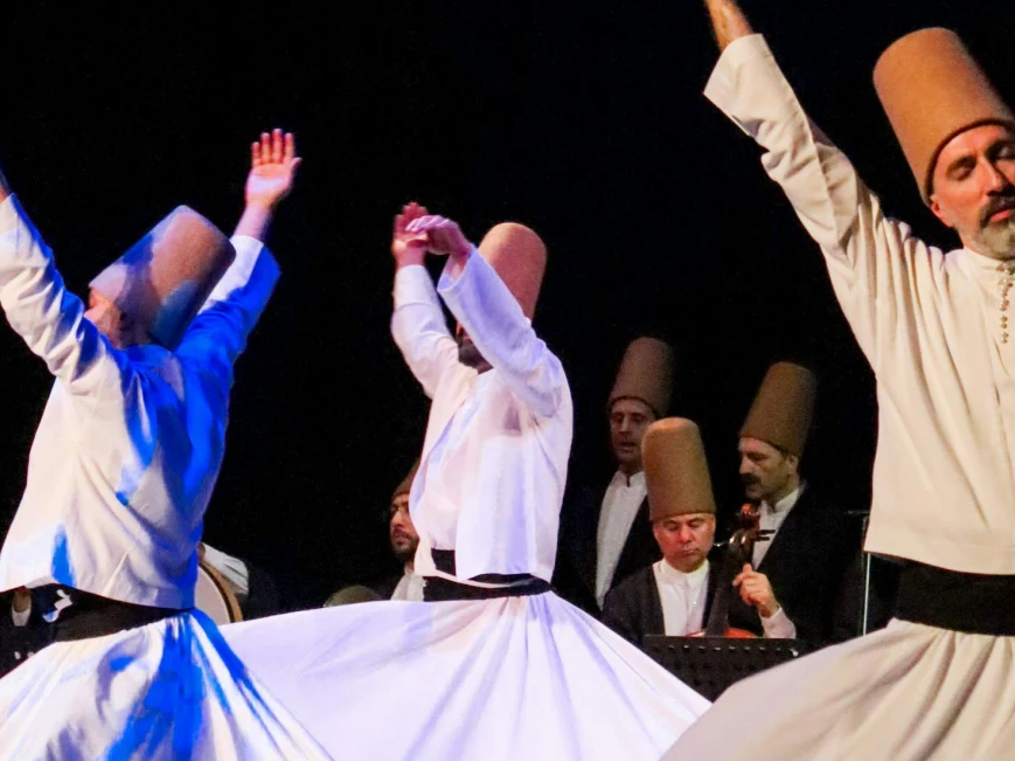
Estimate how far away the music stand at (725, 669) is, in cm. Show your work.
Edge pixels: (641, 641), (813, 647)
Actual size ≈ 42.0 cm
Apparent size = √((813 - 641)² + (647 - 641)²) = 172 px
Focal length ≈ 3170 px
Distance from the camera = focal length · actual size / apparent size = 3170 · 42.0 / 172 = 774.1 cm
